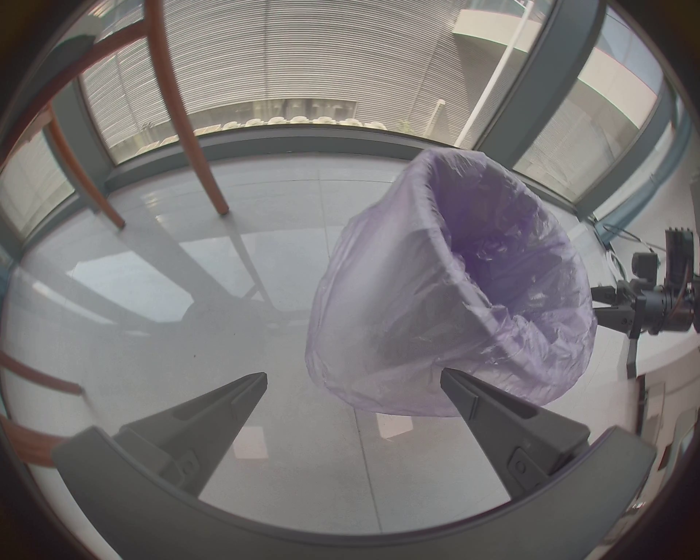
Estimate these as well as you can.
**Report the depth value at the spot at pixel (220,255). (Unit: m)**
0.311 m

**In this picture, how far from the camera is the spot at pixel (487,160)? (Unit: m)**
0.151 m

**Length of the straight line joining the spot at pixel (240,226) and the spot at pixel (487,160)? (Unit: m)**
0.415 m

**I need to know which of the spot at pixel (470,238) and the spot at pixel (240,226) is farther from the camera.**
the spot at pixel (240,226)

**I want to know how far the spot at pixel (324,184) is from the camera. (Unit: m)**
0.431 m

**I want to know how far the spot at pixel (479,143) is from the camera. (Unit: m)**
0.551 m

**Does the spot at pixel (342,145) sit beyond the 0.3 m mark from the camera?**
yes

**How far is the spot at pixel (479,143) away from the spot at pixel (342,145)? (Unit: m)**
0.554 m

